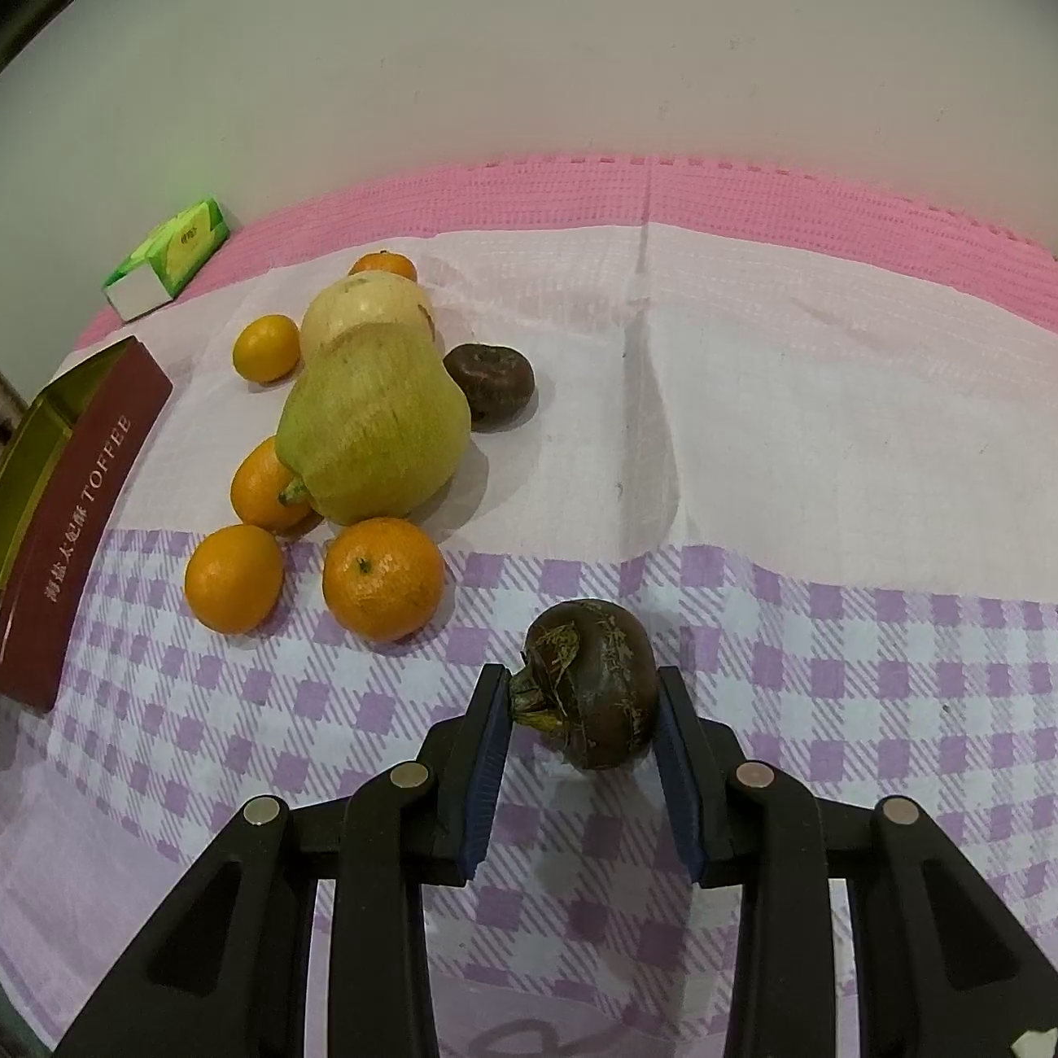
Along the camera's viewing axis, the dark brown fruit at pixel [588, 681] is 9.9 centimetres out.
The dark brown fruit at pixel [588, 681] is approximately 3.3 centimetres in width.
